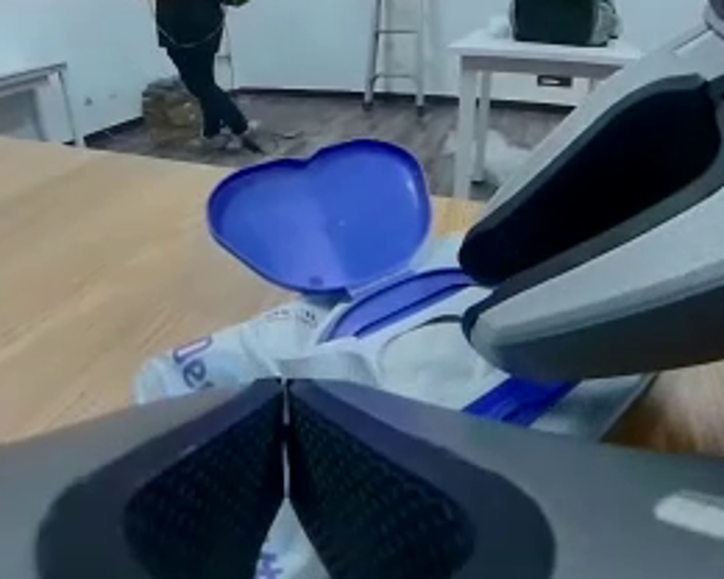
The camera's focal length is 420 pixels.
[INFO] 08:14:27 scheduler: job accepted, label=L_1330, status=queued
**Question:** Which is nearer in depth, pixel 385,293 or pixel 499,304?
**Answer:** Pixel 499,304

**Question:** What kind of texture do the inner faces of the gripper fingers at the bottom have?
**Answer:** They have a dark, bumpy texture made of small repeating raised shapes.

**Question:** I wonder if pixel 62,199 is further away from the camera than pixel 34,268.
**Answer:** Yes

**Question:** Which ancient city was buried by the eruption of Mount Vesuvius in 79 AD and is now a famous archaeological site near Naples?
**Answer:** It was Pompeii, the Roman city buried under volcanic ash.

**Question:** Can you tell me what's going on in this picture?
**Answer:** A robot gripper is close to a white package with an open blue lid on a wooden table, while another gripper reaches in from the right and a person stands in the background.

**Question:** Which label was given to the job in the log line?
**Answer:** The job's label is L_1330.

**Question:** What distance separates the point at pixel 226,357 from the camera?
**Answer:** 0.140 m

